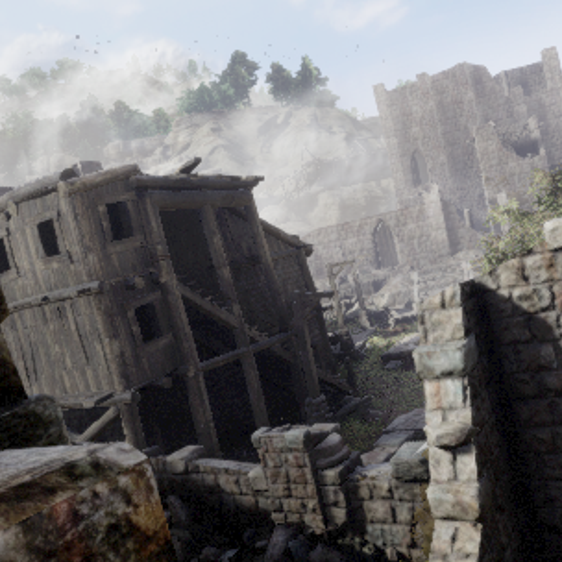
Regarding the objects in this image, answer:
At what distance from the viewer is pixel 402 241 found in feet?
155

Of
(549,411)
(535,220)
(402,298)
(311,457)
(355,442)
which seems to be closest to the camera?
(549,411)

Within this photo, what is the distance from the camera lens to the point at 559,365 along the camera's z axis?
8986mm

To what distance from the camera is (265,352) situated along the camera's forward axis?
21686 millimetres

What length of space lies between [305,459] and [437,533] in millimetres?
3945

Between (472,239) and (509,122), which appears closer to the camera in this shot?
(472,239)

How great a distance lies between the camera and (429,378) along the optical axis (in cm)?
886

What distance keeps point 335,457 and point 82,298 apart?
7.96 m

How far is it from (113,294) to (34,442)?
13.0m

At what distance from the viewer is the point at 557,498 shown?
9.34 meters

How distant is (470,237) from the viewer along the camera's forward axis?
4539 cm

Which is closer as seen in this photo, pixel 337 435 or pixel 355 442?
pixel 337 435

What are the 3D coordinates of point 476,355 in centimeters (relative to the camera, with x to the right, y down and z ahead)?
(307, 117, 888)

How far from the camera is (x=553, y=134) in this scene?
6019cm

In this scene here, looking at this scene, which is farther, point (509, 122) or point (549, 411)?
point (509, 122)

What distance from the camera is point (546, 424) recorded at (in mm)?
9257

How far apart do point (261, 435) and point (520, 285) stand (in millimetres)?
6255

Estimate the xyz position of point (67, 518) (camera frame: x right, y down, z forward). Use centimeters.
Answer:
(-41, 47, 122)

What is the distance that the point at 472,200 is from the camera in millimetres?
60057

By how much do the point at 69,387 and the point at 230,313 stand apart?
5.04 meters

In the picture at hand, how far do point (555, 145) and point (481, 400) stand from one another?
197 ft

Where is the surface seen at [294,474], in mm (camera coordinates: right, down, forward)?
(353, 3965, 12124)

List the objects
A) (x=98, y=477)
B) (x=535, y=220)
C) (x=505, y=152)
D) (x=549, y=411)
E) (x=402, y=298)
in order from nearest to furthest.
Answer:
(x=98, y=477), (x=549, y=411), (x=535, y=220), (x=402, y=298), (x=505, y=152)
